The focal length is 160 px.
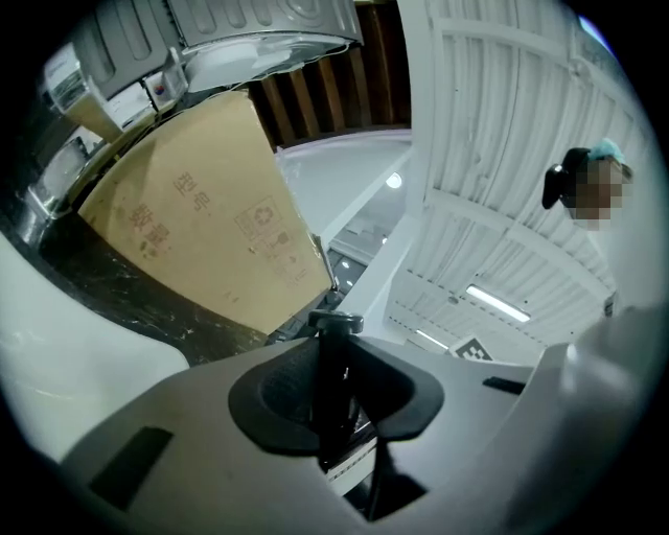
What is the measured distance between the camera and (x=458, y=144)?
41.96 inches

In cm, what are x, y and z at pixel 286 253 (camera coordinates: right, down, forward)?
(-9.2, -1.9, 32.0)

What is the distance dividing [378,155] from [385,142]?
0.394 metres

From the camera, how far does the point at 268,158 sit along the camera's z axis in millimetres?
204

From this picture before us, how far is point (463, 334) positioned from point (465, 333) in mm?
132

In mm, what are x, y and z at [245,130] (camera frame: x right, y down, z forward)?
(-118, -183, 162)

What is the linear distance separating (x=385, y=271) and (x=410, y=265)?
1739mm

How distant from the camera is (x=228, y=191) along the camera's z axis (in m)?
0.191

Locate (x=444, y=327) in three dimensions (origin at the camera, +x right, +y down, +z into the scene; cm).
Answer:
(306.2, 176.5, 353.9)

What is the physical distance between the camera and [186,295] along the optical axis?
208mm

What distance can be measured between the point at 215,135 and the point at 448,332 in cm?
521.8

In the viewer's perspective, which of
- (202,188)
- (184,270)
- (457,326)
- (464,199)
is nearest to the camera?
(202,188)

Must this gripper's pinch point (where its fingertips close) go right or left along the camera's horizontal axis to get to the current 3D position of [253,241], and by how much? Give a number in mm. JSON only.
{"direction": "left", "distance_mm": 143}

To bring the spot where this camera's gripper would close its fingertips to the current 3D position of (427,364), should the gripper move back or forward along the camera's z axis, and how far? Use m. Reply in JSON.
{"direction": "back", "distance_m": 0.052}

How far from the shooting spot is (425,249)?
2.371 meters

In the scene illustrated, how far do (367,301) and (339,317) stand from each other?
1.346 metres

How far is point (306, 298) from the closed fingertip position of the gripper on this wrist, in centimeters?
37.7

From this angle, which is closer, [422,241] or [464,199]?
[464,199]

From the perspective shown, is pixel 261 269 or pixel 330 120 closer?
pixel 261 269

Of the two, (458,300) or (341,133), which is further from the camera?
(458,300)

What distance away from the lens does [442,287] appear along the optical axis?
8.816 ft

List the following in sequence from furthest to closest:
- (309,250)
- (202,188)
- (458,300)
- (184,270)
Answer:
(458,300) > (309,250) > (184,270) > (202,188)

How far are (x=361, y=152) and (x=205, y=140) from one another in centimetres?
152.2

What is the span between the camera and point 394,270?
5.060ft

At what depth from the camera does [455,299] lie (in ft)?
7.036

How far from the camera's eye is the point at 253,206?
0.743 feet

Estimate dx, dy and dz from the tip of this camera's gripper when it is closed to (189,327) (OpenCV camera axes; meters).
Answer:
(-0.198, 0.034, 0.050)
